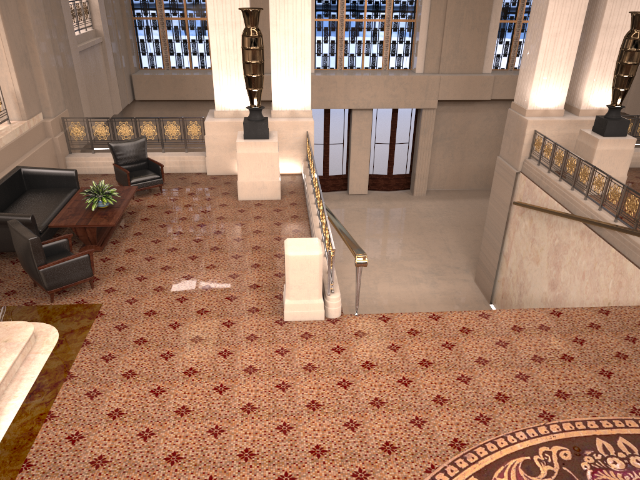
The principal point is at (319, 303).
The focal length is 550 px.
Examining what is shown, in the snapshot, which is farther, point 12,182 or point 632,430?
point 12,182

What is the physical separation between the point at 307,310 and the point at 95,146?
10423 millimetres

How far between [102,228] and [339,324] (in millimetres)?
4038

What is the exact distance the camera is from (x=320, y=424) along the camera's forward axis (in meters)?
4.65

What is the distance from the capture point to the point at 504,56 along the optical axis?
1675 cm

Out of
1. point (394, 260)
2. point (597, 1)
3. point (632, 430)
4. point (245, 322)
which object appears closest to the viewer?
point (632, 430)

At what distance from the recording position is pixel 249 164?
347 inches

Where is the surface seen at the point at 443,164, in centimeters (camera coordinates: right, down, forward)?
(404, -453, 1801)

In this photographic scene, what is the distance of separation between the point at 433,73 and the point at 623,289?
10971 mm

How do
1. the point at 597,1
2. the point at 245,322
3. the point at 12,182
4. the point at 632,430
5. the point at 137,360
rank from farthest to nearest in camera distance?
1. the point at 597,1
2. the point at 12,182
3. the point at 245,322
4. the point at 137,360
5. the point at 632,430

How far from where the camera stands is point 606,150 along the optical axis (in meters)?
9.17

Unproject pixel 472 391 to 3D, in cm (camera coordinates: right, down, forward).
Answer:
(140, 81, 504)

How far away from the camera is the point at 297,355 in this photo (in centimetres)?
548

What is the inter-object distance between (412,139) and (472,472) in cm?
1480

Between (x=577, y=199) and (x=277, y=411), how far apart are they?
6445 mm

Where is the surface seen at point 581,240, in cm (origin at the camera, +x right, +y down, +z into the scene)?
(404, -97, 852)

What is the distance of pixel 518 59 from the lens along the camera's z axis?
55.2 ft

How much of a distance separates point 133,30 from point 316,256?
13.3 m

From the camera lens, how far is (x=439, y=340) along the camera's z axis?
5726 millimetres

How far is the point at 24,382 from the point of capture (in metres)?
5.07

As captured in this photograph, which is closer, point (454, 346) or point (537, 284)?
point (454, 346)

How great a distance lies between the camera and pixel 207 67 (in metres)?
16.3

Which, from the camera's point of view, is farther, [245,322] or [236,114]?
[236,114]
